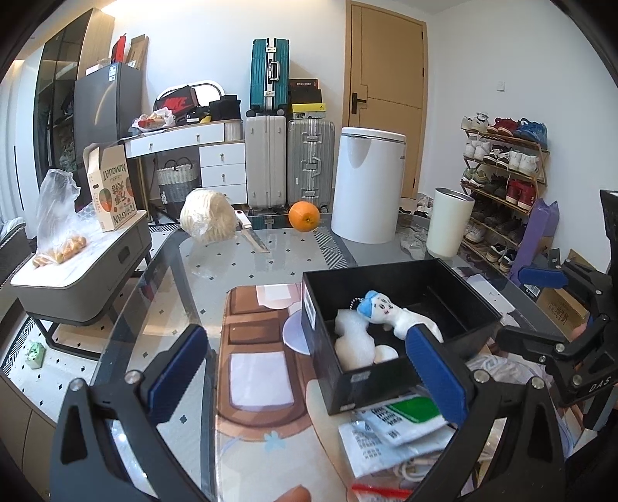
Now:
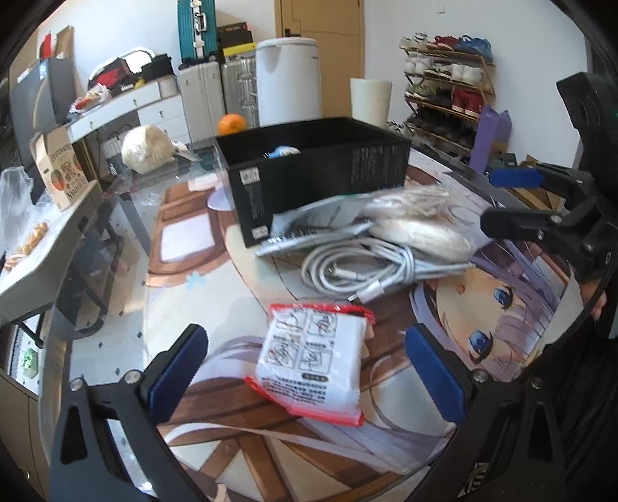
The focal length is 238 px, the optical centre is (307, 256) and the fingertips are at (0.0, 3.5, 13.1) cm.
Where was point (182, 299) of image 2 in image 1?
[260, 459]
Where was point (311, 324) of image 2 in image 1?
out of view
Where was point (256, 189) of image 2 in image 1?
[360, 384]
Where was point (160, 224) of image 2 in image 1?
[226, 345]
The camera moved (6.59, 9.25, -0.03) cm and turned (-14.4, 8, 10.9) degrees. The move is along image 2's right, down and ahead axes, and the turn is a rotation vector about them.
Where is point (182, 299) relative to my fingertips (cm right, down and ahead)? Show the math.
In image 1: (260, 459)
Lens distortion: too large to triangulate
Estimated depth ~ 16.0 cm
Right of the camera ~ -9.5 cm
Down from the camera ~ 3.3 cm
Offset = (right, down, depth) - fingertips = (-9.5, 3.3, 16.0) - (0.0, 3.5, 13.1) = (-9.5, -0.2, 2.9) cm
Between the fingers? no
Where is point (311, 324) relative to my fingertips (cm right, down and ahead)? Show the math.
In image 1: out of view, so can't triangulate
Estimated depth ~ 12.0 cm
Right of the camera = (x - centre x) * depth / focal length = (311 - 307) * 12.0 / 238 = 0.2 cm
Down from the camera = (y - centre y) * depth / focal length = (324 - 256) * 12.0 / 238 = 3.4 cm
Offset = (right, down, depth) - fingertips = (0.2, 3.4, 12.0) - (0.0, 3.5, 13.1) = (0.2, -0.1, -1.1) cm
Between the fingers? yes
